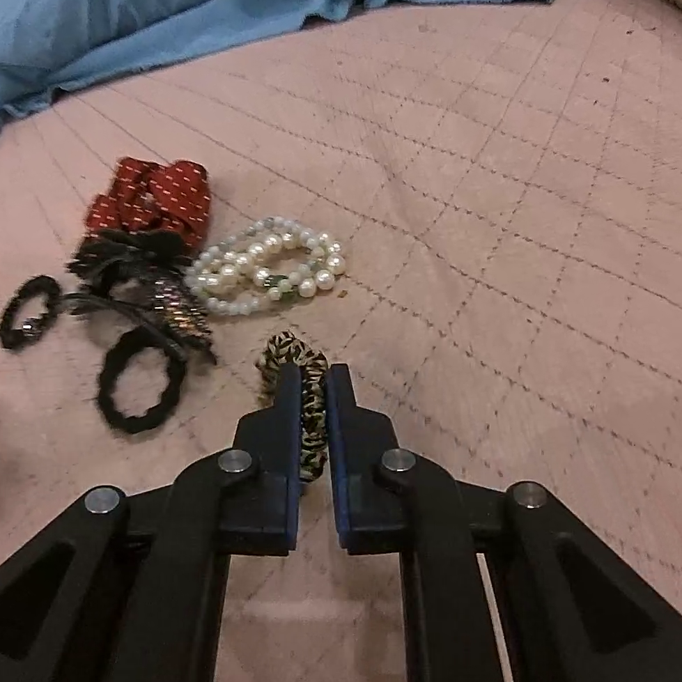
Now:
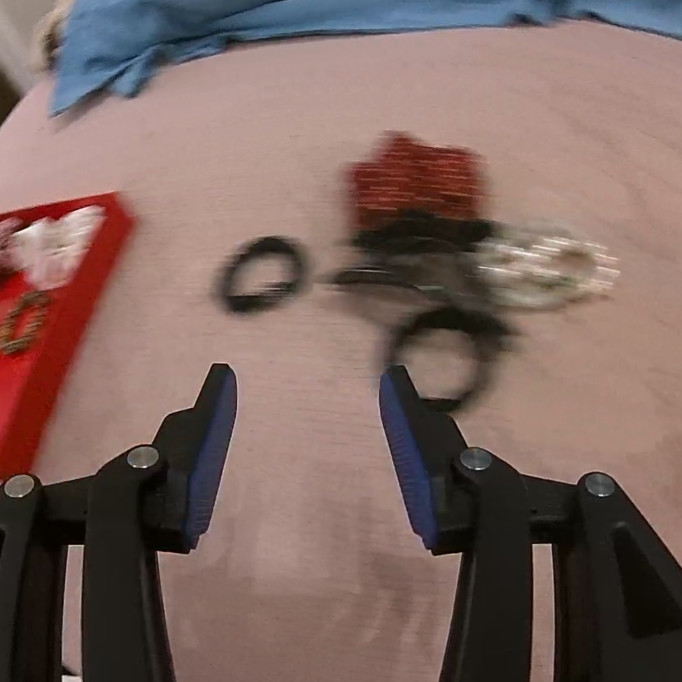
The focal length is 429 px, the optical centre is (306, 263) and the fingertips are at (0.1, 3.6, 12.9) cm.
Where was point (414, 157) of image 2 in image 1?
[136, 179]
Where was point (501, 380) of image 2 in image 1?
[199, 394]
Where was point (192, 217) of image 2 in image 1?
out of view
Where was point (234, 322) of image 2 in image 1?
[9, 358]
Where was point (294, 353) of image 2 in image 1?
[44, 382]
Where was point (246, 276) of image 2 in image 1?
[21, 315]
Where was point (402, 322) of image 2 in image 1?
[114, 344]
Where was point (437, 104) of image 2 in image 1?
[203, 121]
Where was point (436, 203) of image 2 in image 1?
[146, 222]
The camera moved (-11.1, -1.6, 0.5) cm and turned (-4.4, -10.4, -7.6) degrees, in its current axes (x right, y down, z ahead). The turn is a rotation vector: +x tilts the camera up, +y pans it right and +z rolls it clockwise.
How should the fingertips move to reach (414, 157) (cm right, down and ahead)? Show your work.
In image 1: (136, 179)
Lens distortion: too large to triangulate
Depth by eye ≈ 23.8 cm
Right of the camera ≈ 6.2 cm
Down from the camera ≈ -6.2 cm
Offset = (right, down, depth) - fingertips = (6.2, -6.2, 23.8) - (0.1, 3.6, 12.9) = (6.1, -9.8, 10.9) cm
Between the fingers? no
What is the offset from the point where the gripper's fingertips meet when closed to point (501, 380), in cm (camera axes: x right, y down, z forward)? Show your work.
In image 1: (199, 394)
Lens distortion: too large to triangulate
Depth by eye ≈ 18.2 cm
Right of the camera ≈ 9.2 cm
Down from the camera ≈ 5.5 cm
Offset = (right, down, depth) - fingertips = (9.2, 5.5, 18.2) - (0.1, 3.6, 12.9) = (9.1, 1.9, 5.3) cm
Between the fingers? no
